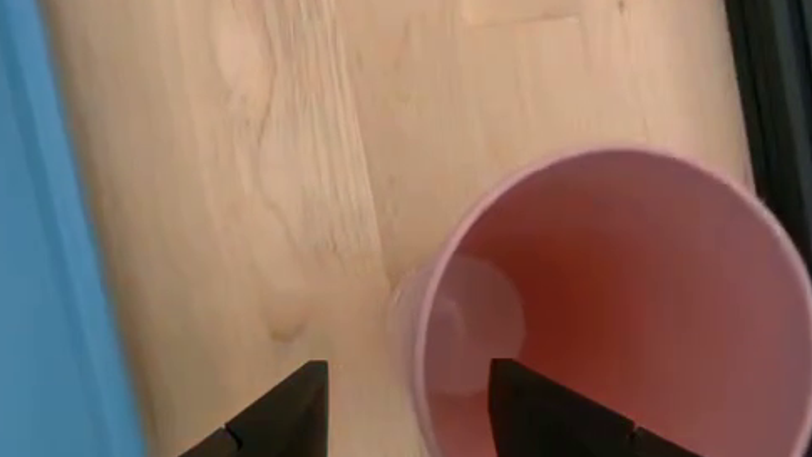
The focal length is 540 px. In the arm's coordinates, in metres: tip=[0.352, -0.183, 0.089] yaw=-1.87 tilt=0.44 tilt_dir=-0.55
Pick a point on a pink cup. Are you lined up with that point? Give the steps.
Pink cup: at (637, 320)
Where the gripper would land: (353, 353)
Offset right in the image ≈ 0.070 m
Offset up in the image ≈ 0.012 m
Image right, in the arm's axes = (cos(yaw), sin(yaw)) = (cos(-1.87), sin(-1.87)) = (-0.295, -0.956)
Image up, in the arm's axes = (-sin(yaw), cos(yaw)) = (0.956, -0.295)
Move = offset right · image right + offset up · image up = 0.070 · (-0.295, -0.956) + 0.012 · (0.956, -0.295) = (-0.009, -0.070) m
Goal = tip + move = (0.352, -0.183) + (-0.009, -0.070) = (0.343, -0.253) m
Distance to move = √((-0.009)² + (-0.070)²) = 0.071 m
Lined up (within 0.02 m)? 0.071 ≥ 0.02, so no
